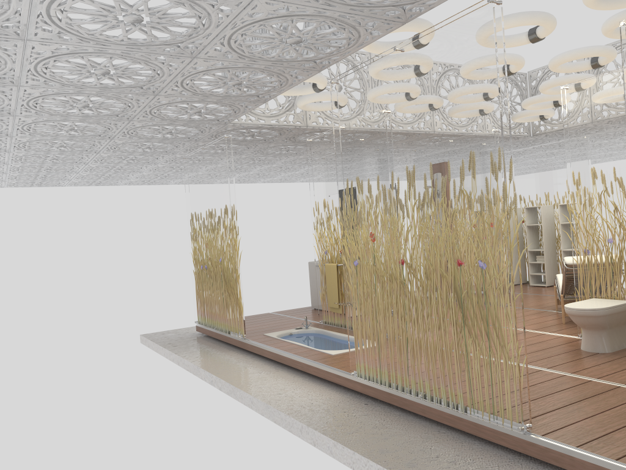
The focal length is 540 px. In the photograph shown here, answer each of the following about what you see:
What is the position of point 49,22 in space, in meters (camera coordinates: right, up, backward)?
(-1.73, 1.40, -3.57)

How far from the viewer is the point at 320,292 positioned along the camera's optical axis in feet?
24.8

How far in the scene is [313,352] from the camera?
5821 mm

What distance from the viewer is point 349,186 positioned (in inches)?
181

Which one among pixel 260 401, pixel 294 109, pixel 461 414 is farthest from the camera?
pixel 294 109

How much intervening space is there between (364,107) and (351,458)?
8.56 ft

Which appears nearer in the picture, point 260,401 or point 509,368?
point 509,368

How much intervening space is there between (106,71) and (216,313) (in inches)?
153

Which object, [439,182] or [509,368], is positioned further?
[439,182]

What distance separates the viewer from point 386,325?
4282 millimetres

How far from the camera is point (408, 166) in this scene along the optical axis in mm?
3936

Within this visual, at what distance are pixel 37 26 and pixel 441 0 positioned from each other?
272cm

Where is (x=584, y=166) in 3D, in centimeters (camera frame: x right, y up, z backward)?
(271, 68, -542)

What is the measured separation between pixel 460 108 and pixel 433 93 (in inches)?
10.9

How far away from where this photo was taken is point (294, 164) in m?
11.8

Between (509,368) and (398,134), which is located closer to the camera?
(509,368)

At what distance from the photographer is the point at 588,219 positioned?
17.8ft

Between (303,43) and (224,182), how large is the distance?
9.93 feet

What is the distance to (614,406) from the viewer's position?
11.8 ft

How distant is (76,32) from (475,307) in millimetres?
3285

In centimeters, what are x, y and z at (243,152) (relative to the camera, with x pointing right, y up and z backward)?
(-123, 146, -965)

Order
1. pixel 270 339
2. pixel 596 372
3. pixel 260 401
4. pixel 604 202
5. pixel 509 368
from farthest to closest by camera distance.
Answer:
pixel 270 339
pixel 604 202
pixel 260 401
pixel 596 372
pixel 509 368

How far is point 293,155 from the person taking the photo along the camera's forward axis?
34.1ft
